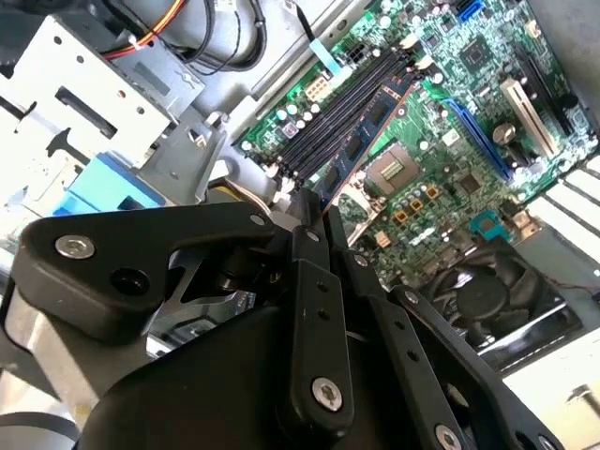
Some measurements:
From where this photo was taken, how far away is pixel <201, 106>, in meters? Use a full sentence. Looking through the camera, pixel <201, 106> is about 0.32m away.
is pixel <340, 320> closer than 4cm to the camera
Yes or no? No.
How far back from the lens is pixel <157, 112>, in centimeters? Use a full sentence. From the viewpoint of this photo, pixel <157, 112> is 17cm away.
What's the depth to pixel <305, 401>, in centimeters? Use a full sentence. The z-distance from the camera to pixel <305, 401> is 6cm.
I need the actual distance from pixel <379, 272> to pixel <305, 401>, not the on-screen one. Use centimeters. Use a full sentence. The distance of pixel <379, 272> from pixel <305, 401> is about 36cm.
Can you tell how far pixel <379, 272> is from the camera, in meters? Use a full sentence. The camera sees pixel <379, 272> at a depth of 0.41m.
